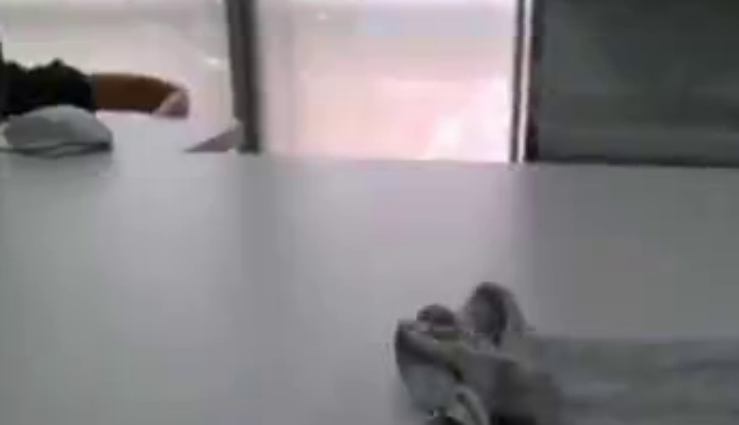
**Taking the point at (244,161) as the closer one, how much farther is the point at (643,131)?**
18.7 inches

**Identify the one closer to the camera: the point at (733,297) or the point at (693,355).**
the point at (693,355)

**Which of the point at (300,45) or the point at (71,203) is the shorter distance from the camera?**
the point at (71,203)

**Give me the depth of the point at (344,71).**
72.0 inches

